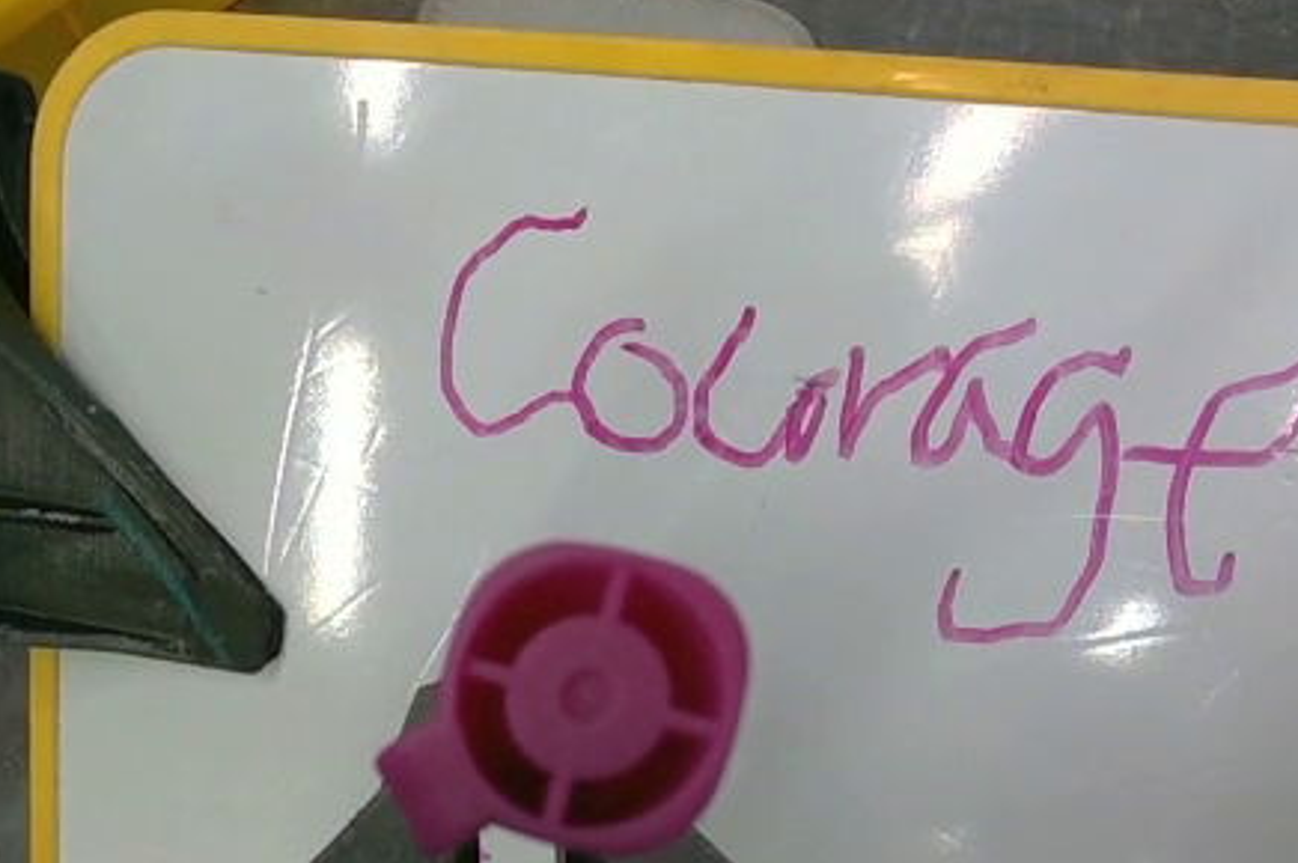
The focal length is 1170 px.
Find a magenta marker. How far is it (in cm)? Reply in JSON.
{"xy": [584, 721], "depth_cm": 6.7}
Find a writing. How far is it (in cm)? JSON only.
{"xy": [954, 418], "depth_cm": 17.9}
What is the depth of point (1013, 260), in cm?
17.3
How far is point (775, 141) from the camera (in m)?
0.178
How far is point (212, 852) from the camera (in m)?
0.225
